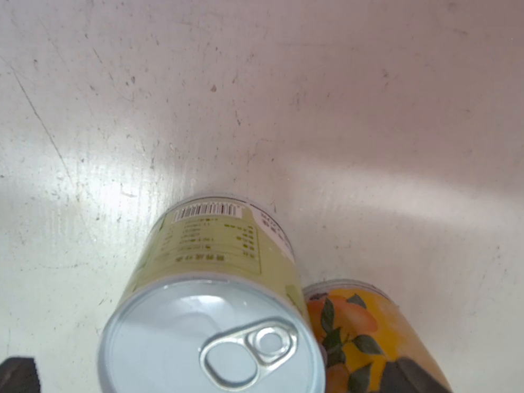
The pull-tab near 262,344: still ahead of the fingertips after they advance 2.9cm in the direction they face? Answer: Nope
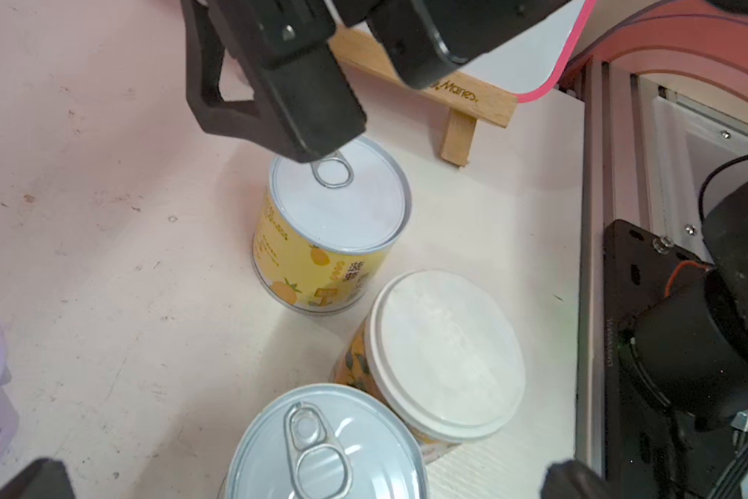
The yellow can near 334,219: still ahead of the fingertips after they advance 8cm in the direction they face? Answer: Yep
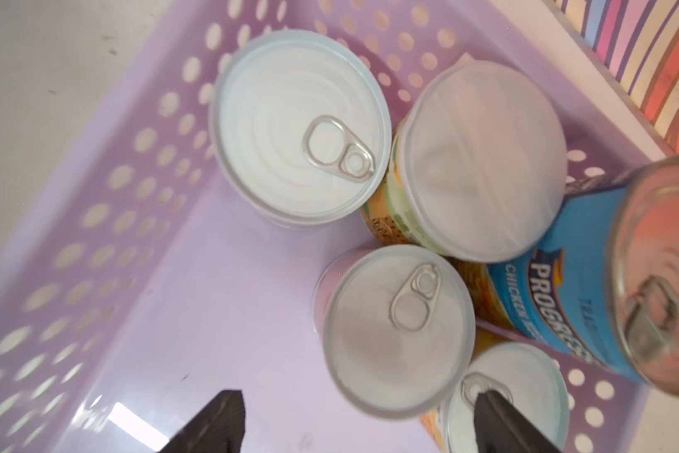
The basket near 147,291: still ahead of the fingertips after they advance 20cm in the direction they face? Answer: Nope
